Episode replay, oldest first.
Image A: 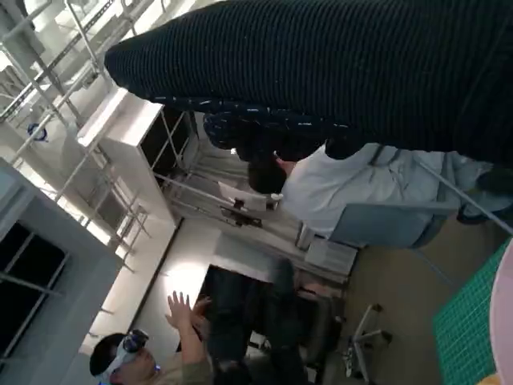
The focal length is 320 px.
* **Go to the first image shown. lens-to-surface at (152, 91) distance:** 8cm.
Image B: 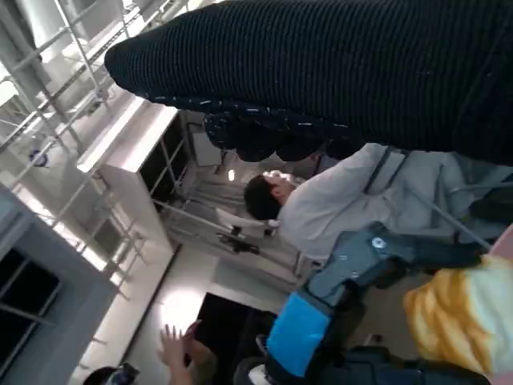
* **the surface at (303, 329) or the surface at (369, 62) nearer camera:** The surface at (369, 62).
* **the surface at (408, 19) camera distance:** 7cm.
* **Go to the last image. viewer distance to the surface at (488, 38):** 7cm.
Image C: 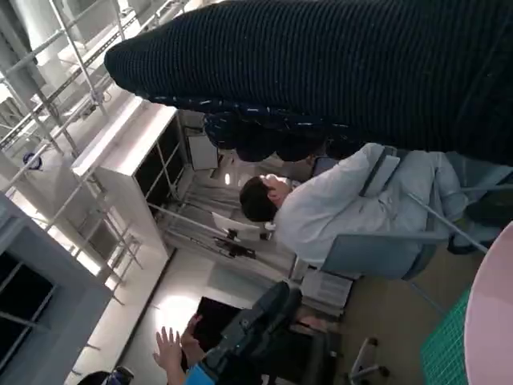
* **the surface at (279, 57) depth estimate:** 7cm.
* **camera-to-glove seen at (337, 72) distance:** 7cm.
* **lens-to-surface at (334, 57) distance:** 7cm.
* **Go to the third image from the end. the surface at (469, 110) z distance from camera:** 6cm.
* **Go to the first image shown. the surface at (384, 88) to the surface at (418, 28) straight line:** 1cm.
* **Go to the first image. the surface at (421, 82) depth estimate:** 6cm.
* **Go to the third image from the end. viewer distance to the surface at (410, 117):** 6cm.
